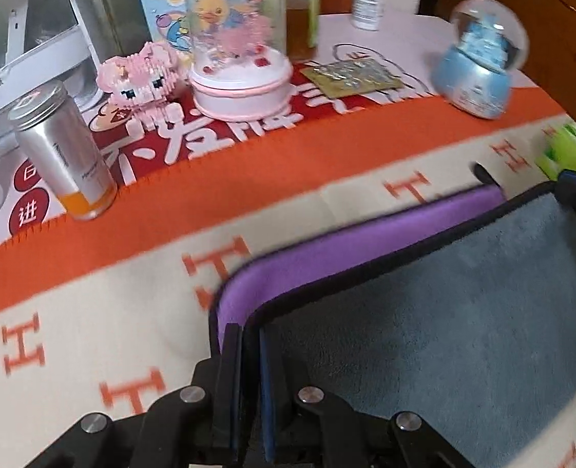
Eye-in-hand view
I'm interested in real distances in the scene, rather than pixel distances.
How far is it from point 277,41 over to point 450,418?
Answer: 14.0 in
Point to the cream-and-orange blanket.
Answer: 51,311
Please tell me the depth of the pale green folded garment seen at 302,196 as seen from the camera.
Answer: No pale green folded garment in this image
